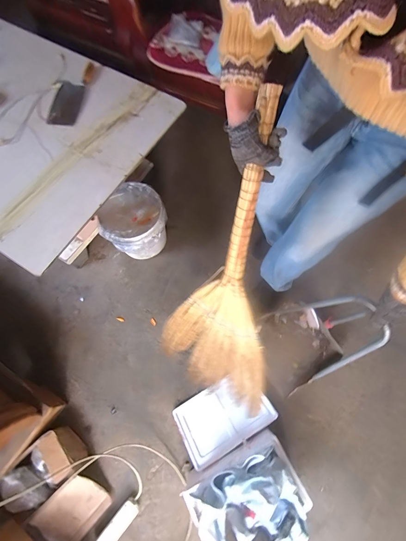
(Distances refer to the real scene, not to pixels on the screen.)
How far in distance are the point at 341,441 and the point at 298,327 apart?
0.438m

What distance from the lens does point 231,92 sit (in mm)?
439

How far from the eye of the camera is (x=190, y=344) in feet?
2.766

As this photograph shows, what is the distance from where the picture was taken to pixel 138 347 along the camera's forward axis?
106.4 cm

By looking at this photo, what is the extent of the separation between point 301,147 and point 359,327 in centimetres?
82.2

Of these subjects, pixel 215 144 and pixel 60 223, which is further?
pixel 215 144

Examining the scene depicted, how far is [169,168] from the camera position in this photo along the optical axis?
1305mm

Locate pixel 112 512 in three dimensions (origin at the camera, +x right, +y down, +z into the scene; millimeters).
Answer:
(-303, 811, 868)

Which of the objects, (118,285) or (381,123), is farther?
(118,285)

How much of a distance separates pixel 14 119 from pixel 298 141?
0.949 m

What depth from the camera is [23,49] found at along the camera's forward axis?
1.032 meters

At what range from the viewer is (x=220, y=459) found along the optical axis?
2.851 ft

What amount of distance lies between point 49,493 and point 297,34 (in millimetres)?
1215

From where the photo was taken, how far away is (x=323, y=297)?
121.1 cm

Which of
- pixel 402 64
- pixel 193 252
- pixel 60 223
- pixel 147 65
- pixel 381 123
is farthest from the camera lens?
pixel 147 65

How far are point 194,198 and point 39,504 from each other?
1.332 m

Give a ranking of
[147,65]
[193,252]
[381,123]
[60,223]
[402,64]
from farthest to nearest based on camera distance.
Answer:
[147,65] > [193,252] > [60,223] > [381,123] > [402,64]

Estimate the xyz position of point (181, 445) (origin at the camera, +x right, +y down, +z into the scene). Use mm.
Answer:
(-81, 646, 955)

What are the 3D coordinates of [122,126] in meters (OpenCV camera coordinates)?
(-0.283, -0.510, 0.916)

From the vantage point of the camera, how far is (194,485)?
80.2cm

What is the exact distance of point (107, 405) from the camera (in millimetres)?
984

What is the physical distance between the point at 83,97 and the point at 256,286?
0.971 meters

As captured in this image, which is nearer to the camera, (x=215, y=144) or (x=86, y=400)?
(x=86, y=400)
